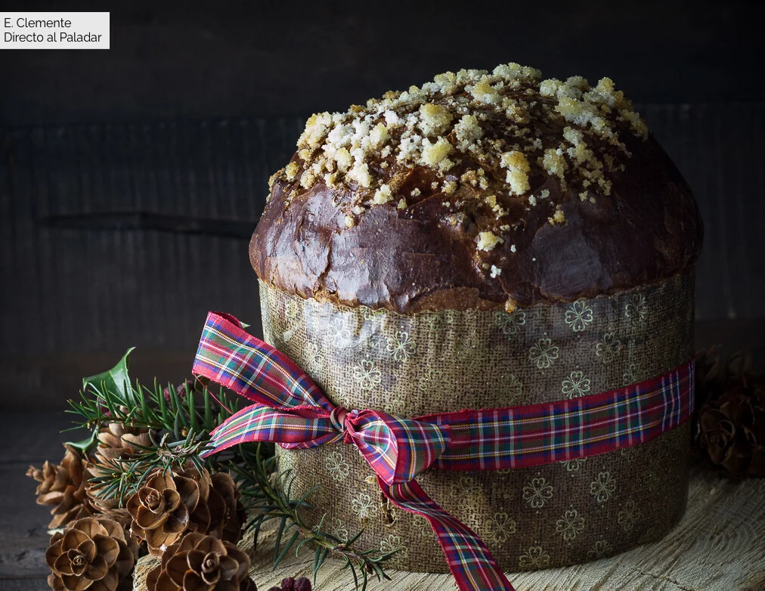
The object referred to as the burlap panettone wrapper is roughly 0.161m long.
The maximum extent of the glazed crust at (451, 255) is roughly 0.160m.
